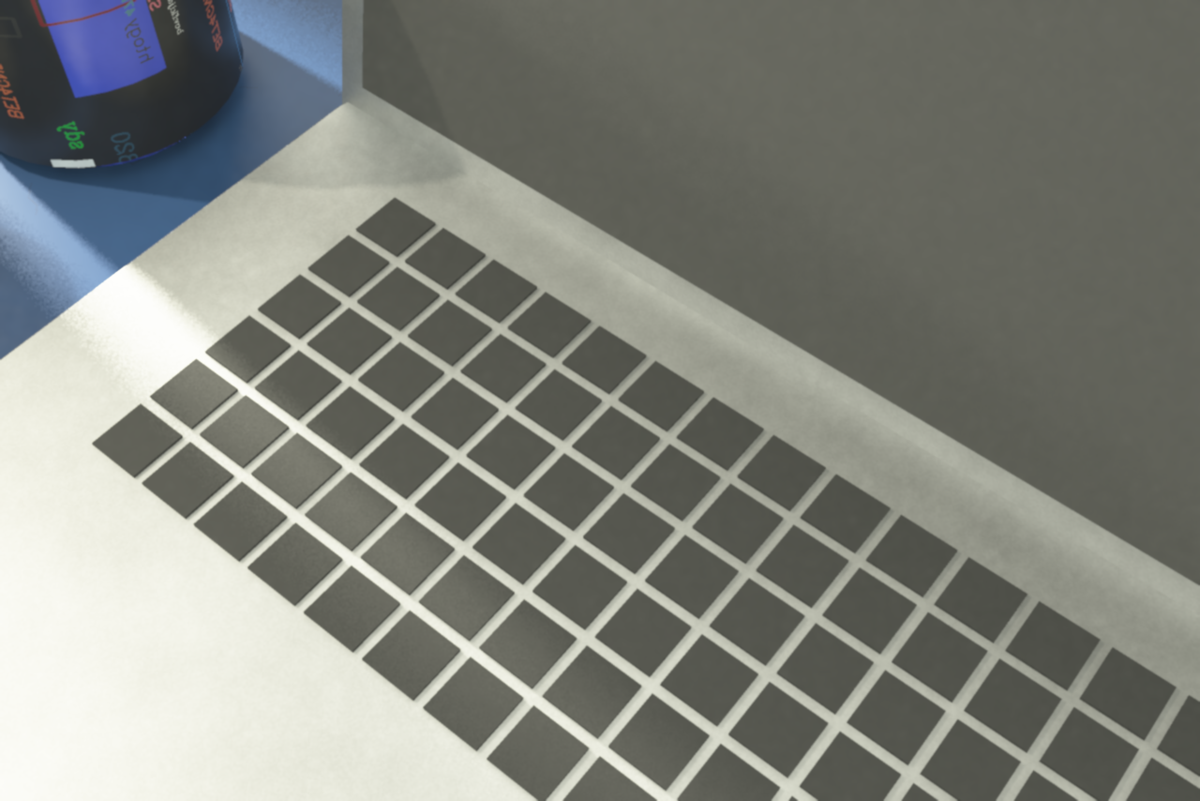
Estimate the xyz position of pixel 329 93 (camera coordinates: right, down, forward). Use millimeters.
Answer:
(-87, -99, 455)

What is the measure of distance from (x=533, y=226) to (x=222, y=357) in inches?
3.73

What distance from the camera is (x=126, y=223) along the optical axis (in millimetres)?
421

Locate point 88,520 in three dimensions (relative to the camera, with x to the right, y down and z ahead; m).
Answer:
(-0.125, 0.029, 0.346)

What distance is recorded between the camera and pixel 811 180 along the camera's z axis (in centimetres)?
33.8

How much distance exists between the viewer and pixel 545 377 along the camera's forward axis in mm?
373

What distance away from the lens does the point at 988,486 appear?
0.35 metres

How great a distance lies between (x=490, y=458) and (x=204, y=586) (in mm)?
76

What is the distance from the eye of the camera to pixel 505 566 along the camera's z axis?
339 mm

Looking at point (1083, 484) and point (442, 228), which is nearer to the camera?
point (1083, 484)

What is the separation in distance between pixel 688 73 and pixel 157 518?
0.17 meters

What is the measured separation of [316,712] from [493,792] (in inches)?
1.75

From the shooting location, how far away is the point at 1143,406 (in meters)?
0.31

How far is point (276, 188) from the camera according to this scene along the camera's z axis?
16.27 inches

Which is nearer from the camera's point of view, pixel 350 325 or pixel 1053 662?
pixel 1053 662

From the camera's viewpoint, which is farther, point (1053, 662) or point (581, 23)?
point (581, 23)

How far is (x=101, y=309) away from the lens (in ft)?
1.26

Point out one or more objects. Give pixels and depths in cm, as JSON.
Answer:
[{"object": "laptop", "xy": [641, 425], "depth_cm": 36.4}]
